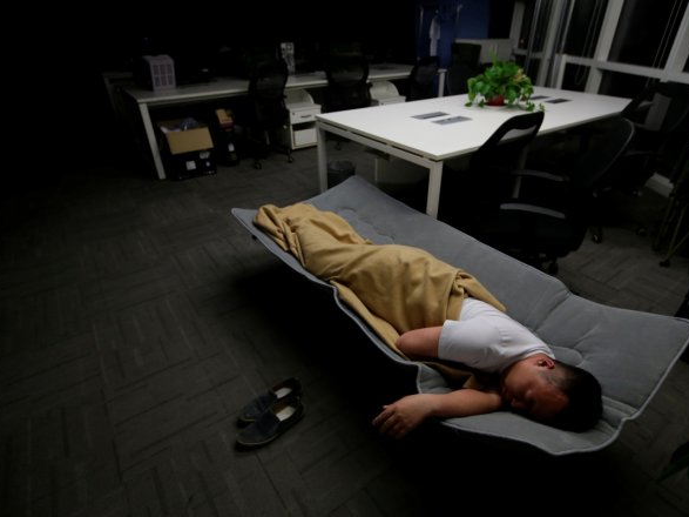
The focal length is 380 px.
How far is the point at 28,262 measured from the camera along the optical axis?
2554mm

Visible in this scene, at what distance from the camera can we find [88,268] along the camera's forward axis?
8.15 feet

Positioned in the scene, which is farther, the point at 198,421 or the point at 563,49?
the point at 563,49

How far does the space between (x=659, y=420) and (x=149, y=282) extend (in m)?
2.61

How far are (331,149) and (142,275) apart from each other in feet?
9.27

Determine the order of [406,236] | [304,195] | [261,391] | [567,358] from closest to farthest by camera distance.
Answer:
[567,358]
[261,391]
[406,236]
[304,195]

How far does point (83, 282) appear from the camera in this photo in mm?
2350

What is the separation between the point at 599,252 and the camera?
2.54m

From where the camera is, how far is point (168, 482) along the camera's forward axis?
1336 mm

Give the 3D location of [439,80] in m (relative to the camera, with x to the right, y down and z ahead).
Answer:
(1.32, -2.45, 5.21)

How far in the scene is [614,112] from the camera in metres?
2.82

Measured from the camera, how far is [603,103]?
308cm

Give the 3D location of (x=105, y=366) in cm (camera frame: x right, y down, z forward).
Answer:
(-109, 49, 179)

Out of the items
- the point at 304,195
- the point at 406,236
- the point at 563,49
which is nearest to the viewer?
the point at 406,236

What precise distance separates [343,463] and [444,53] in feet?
18.2

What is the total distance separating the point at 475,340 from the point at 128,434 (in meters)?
1.34

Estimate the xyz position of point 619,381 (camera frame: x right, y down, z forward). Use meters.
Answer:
(0.86, 0.38, 1.15)

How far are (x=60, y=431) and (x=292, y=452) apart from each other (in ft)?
2.99

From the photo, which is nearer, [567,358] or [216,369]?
[567,358]

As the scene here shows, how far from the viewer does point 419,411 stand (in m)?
1.10

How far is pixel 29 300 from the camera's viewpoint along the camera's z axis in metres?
2.21

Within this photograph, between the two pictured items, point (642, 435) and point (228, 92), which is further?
point (228, 92)

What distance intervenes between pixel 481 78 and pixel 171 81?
2963 millimetres
